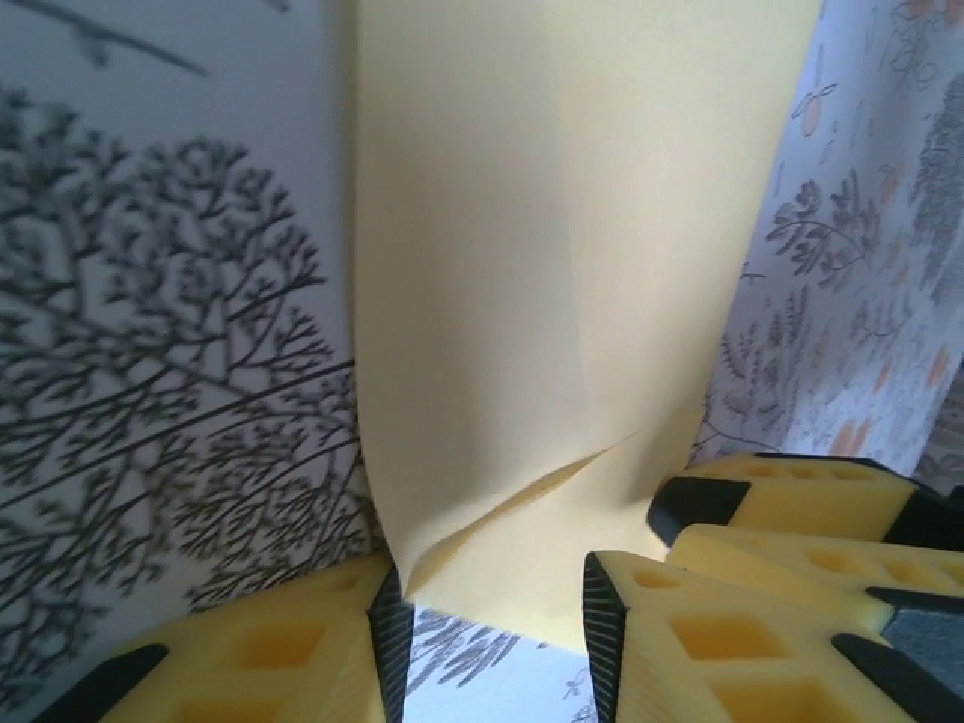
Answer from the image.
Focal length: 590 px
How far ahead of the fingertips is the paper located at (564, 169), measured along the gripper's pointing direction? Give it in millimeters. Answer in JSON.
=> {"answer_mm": 25}
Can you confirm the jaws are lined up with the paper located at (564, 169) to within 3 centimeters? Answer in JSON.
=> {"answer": false}
